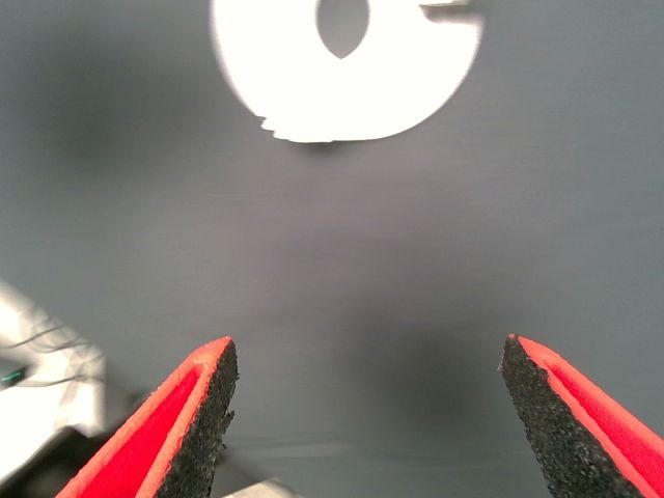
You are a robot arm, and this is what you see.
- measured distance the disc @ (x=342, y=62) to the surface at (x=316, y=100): 25 millimetres
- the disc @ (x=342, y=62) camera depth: 229 millimetres
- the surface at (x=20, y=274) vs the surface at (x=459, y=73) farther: the surface at (x=20, y=274)
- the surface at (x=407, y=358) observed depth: 259 millimetres
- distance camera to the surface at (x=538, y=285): 243 millimetres
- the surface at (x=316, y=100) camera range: 235 millimetres
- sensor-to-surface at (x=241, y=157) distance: 250 millimetres
